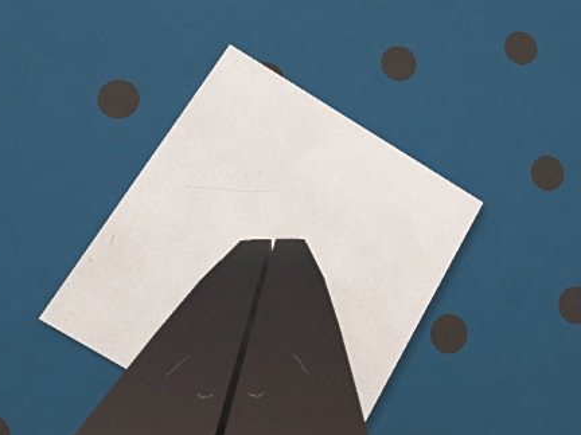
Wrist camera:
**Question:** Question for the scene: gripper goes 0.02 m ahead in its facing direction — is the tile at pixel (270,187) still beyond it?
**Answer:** yes

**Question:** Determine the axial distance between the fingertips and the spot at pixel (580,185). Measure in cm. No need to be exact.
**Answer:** 6 cm

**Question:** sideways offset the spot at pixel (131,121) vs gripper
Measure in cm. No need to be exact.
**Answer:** left by 5 cm

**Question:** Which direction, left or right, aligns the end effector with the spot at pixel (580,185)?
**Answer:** right

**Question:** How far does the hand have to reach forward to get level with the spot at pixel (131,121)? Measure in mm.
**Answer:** 51 mm

